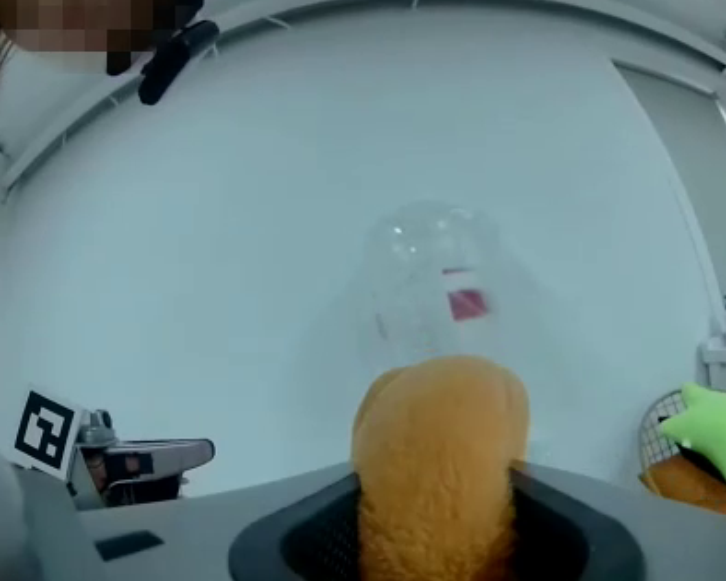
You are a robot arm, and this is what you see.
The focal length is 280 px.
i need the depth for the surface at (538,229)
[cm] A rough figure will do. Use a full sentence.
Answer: The camera's distance to the surface at (538,229) comes out to 73 centimetres.
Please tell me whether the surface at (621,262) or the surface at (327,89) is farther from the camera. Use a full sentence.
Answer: Out of the surface at (621,262) and the surface at (327,89), the one further from the camera is the surface at (327,89).
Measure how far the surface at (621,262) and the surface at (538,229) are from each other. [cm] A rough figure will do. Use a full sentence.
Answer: The actual distance between the surface at (621,262) and the surface at (538,229) is close to 32 centimetres.
